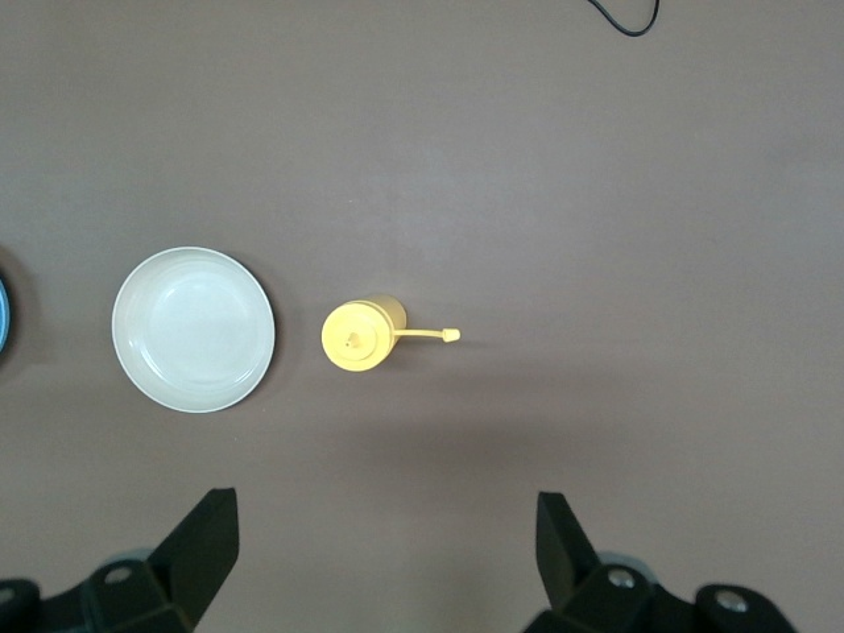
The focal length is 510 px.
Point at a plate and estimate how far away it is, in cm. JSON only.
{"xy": [191, 317], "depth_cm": 62.3}
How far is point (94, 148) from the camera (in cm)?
61.6
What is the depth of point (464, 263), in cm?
60.6
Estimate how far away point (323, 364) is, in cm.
62.5
